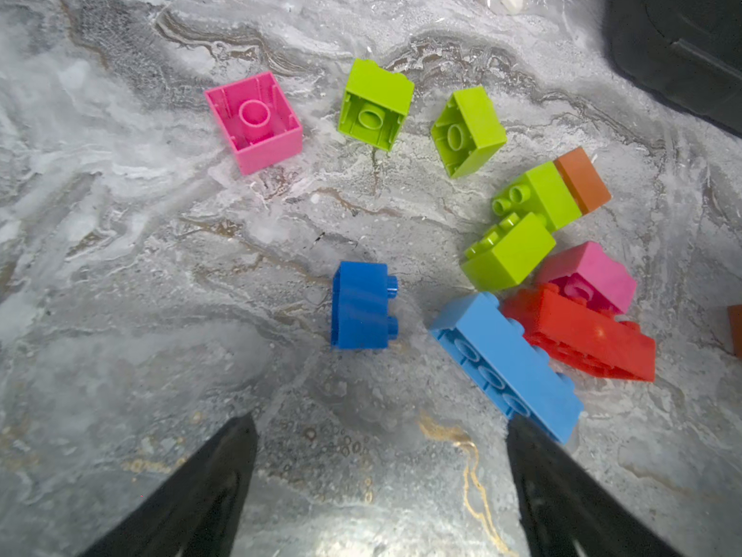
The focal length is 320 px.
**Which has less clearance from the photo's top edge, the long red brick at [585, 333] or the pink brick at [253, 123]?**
the pink brick

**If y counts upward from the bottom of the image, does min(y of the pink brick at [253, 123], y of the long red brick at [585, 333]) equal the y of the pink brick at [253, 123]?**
no

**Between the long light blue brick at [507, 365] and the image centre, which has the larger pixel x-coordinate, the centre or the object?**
the object

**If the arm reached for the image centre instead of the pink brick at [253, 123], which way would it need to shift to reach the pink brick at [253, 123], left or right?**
left

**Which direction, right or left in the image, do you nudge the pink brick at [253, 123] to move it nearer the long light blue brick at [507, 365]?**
right

